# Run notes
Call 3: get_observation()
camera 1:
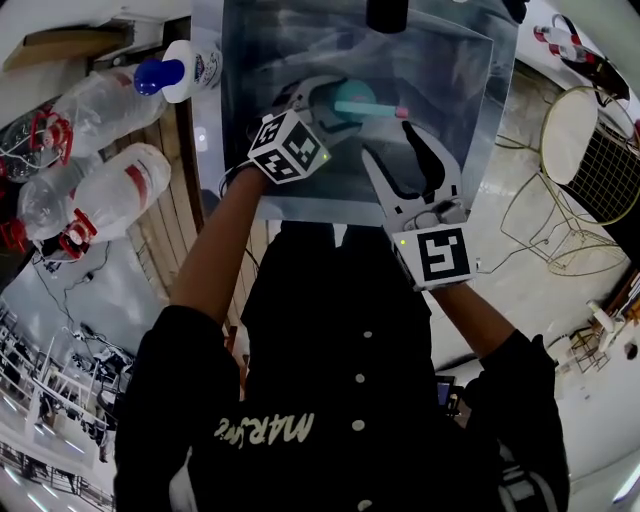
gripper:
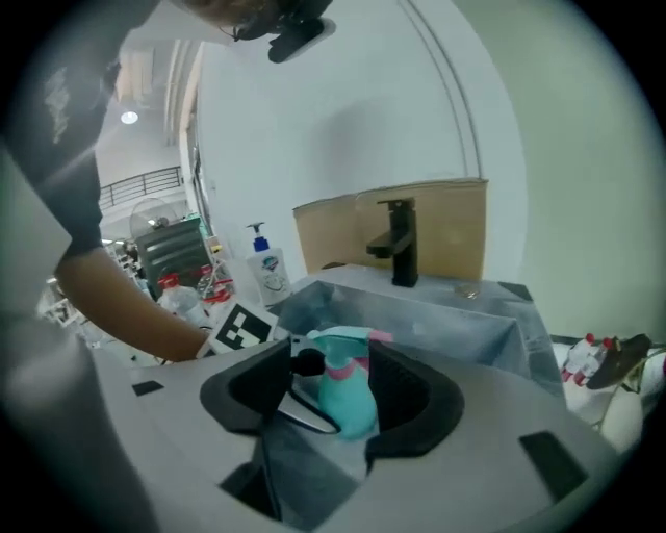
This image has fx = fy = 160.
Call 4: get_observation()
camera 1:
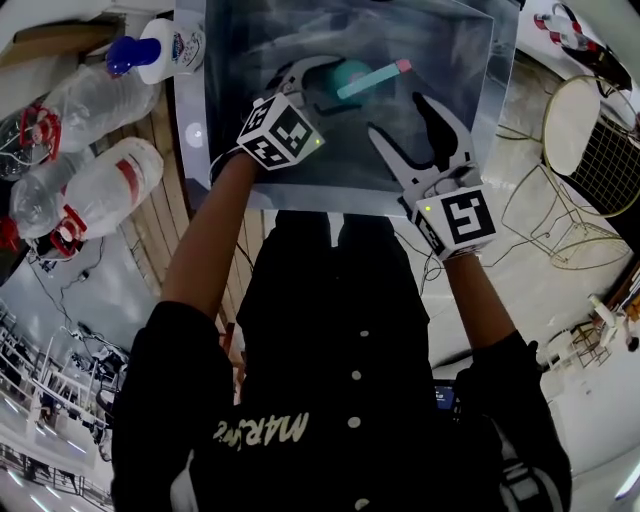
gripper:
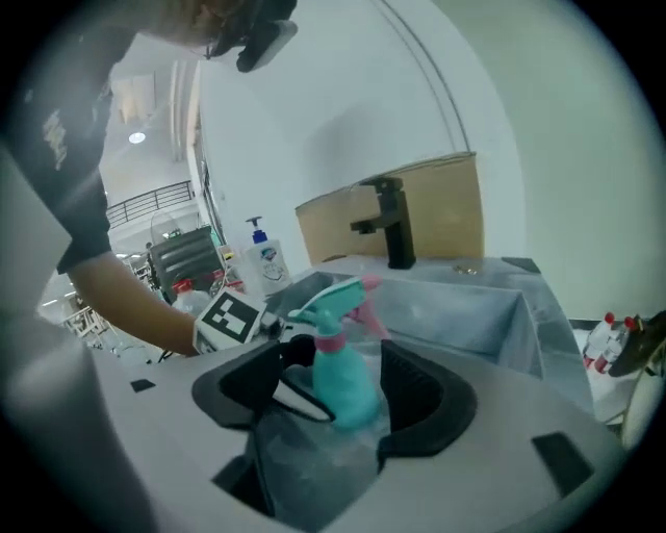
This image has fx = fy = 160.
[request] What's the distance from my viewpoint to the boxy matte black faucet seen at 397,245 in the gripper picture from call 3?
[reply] Approximately 0.200 m.
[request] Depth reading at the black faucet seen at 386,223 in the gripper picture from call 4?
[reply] Approximately 0.212 m.
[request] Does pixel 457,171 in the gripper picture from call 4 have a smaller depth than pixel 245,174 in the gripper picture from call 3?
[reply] Yes.
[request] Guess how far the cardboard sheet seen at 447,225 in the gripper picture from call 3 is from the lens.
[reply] Approximately 0.283 m.
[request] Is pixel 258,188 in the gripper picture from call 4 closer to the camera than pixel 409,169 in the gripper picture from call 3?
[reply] No.
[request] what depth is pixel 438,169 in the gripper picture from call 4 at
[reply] Approximately 0.252 m.
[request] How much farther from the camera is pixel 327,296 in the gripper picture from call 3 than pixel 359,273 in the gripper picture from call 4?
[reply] 0.065 m.
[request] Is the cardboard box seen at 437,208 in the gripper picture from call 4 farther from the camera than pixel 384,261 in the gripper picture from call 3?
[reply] No.
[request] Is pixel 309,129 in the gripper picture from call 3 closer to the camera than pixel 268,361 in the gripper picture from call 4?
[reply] No.
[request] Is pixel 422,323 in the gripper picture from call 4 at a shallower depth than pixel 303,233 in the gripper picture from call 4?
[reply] Yes.
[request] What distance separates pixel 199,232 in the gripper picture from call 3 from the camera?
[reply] Approximately 0.946 m.
